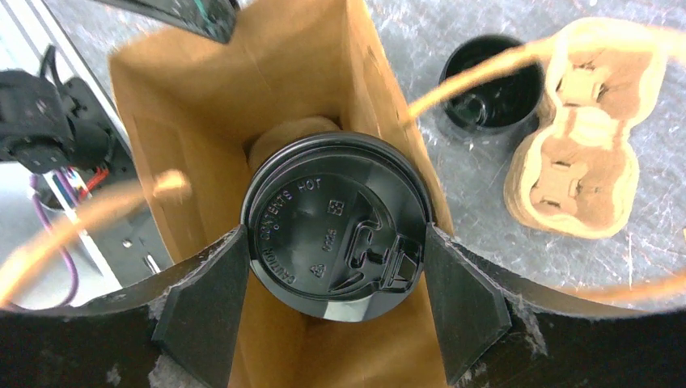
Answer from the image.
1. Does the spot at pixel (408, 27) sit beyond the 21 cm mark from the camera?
Yes
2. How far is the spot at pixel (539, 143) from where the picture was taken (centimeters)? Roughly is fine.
34 cm
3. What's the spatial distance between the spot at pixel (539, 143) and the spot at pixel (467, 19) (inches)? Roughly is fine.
7 in
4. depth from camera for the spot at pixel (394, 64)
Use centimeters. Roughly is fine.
43 cm
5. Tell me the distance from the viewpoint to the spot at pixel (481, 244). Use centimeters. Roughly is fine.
41 cm
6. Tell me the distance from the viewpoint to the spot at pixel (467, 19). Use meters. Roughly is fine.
0.42 m
